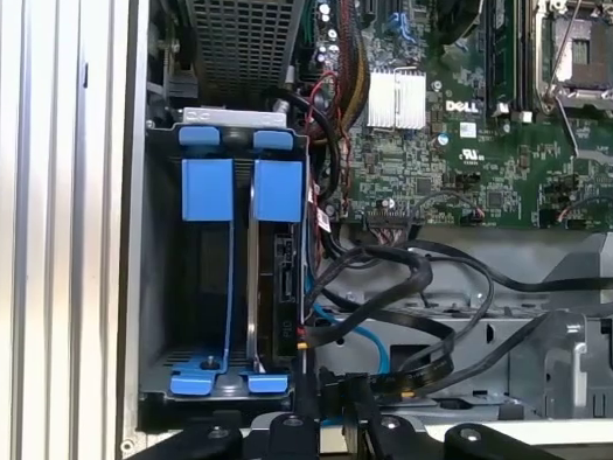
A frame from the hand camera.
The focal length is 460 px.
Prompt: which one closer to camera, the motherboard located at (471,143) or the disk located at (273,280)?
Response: disk

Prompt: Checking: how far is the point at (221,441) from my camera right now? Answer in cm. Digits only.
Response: 9.6

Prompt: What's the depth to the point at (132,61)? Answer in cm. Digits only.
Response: 18.2

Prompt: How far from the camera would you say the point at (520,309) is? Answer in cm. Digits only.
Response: 32.0

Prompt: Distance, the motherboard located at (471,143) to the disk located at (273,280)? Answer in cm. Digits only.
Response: 23.3

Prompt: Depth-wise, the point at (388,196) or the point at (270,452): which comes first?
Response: point at (270,452)

